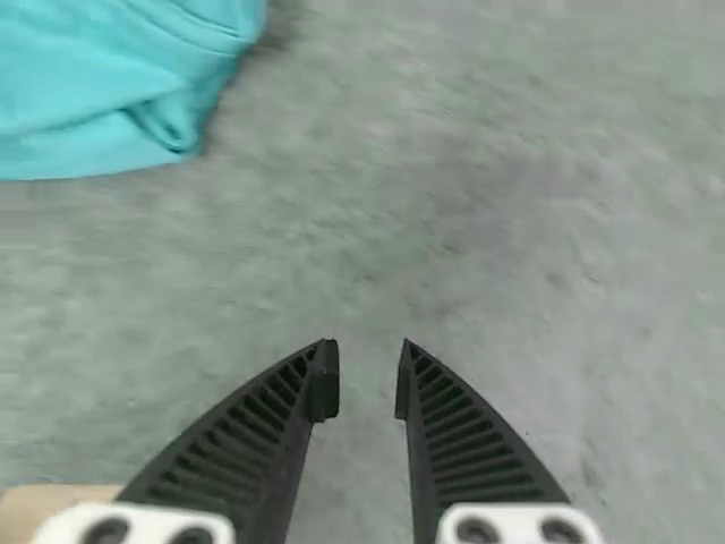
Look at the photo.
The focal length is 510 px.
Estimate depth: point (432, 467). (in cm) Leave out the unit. 9
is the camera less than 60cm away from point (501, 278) Yes
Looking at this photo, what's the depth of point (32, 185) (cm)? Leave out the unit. 25
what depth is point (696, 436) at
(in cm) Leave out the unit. 35
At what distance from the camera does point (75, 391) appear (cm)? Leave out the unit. 25
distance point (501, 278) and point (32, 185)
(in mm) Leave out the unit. 255
